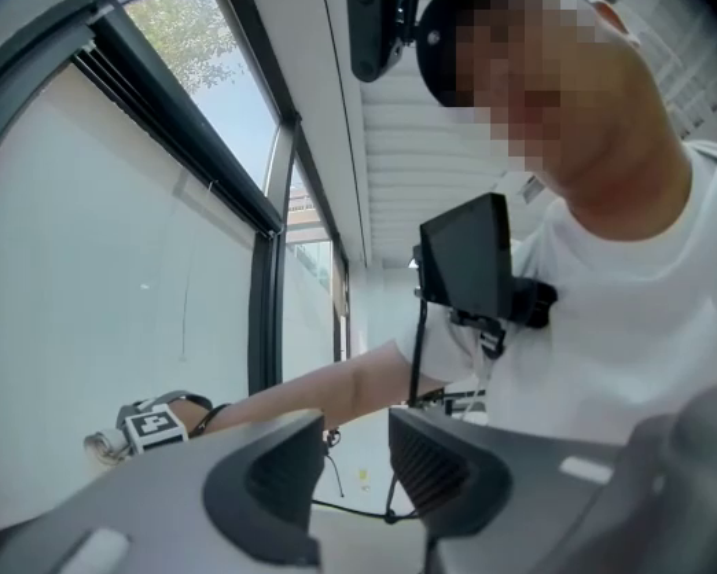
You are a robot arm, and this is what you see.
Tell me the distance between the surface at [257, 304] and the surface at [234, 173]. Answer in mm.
Around 391 millimeters
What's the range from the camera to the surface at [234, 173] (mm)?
Around 458 millimeters
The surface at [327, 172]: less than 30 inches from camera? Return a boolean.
False
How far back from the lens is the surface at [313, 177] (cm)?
Around 141.4 centimeters
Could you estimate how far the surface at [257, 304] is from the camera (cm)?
Around 61.8 centimeters
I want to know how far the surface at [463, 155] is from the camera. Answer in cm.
Around 144.0 centimeters
